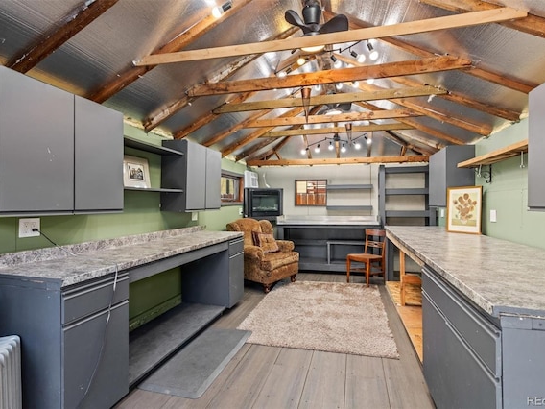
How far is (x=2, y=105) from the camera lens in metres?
1.52

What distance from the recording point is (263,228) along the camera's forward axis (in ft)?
16.8

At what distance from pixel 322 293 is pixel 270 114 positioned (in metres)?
3.03

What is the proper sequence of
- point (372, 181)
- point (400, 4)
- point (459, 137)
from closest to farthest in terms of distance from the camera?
point (400, 4) < point (459, 137) < point (372, 181)

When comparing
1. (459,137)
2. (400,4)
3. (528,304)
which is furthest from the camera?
(459,137)

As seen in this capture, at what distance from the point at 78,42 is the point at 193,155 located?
1.55 metres

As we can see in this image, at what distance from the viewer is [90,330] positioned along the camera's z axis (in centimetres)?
168

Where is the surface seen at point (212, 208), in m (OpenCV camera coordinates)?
(-0.79, 0.06, 3.84)

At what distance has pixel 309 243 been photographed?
6.03 meters

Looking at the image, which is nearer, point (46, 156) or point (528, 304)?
point (528, 304)

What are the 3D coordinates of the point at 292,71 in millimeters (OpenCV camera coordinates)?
(270, -1794, 3852)

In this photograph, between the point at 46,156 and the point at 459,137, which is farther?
the point at 459,137

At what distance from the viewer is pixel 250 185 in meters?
5.94

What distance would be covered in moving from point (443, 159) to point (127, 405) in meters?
4.21

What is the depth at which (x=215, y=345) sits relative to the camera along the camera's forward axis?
8.99ft

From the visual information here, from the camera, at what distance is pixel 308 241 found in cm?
602

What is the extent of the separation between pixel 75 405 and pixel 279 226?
442 centimetres

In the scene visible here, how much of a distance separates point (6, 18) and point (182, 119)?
199 centimetres

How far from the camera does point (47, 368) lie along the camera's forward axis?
1.54 m

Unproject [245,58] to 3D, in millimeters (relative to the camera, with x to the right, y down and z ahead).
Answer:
(-295, -1600, 3139)

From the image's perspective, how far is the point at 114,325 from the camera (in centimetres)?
186

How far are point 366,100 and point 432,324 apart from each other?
8.31 ft

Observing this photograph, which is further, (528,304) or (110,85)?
(110,85)
